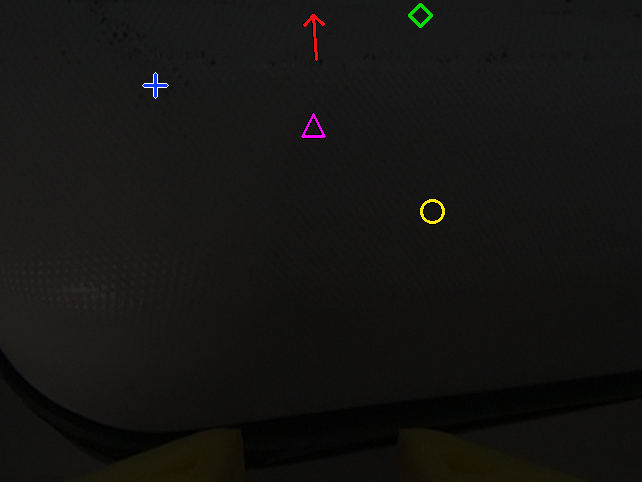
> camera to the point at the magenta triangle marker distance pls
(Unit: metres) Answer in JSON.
{"result_m": 0.097}
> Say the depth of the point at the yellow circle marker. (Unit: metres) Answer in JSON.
{"result_m": 0.104}
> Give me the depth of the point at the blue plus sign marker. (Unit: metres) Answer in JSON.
{"result_m": 0.093}
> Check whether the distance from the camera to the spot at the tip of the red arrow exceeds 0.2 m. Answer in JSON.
{"result": false}
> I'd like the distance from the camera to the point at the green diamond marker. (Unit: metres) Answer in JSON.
{"result_m": 0.103}
